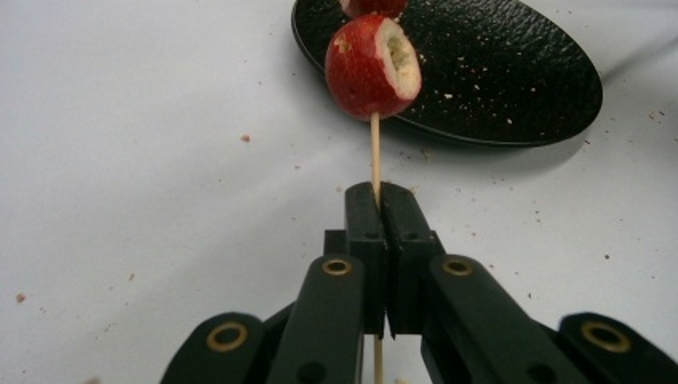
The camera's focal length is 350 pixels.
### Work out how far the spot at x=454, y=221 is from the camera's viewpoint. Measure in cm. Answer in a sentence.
Along the camera's viewing axis, the spot at x=454, y=221 is 16.7 cm out.

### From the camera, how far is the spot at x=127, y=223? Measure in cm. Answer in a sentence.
From the viewpoint of this photo, the spot at x=127, y=223 is 14.2 cm away.

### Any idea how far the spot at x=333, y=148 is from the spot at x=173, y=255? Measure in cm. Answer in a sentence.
The 3D distance between the spot at x=333, y=148 and the spot at x=173, y=255 comes to 9.3 cm.

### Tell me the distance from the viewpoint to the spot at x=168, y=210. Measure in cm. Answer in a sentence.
The picture puts the spot at x=168, y=210 at a depth of 14.9 cm.

